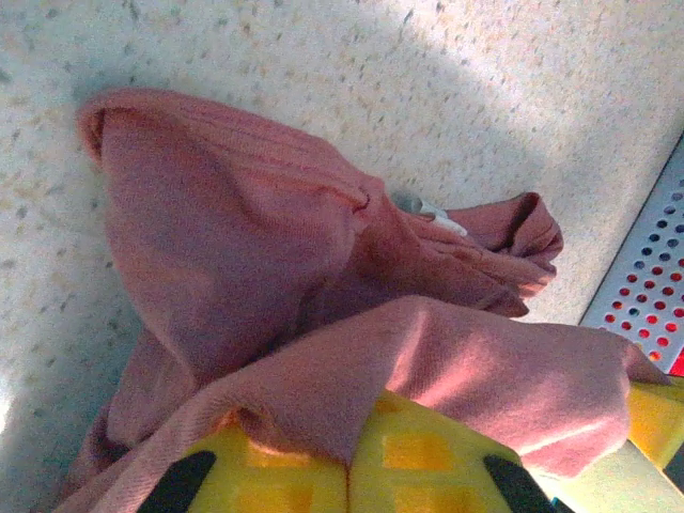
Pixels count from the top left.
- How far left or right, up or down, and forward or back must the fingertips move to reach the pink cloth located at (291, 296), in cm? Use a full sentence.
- To land the fingertips on the pink cloth located at (291, 296), translate the gripper 1.8 cm to the left, 0.3 cm up and 4.1 cm forward.
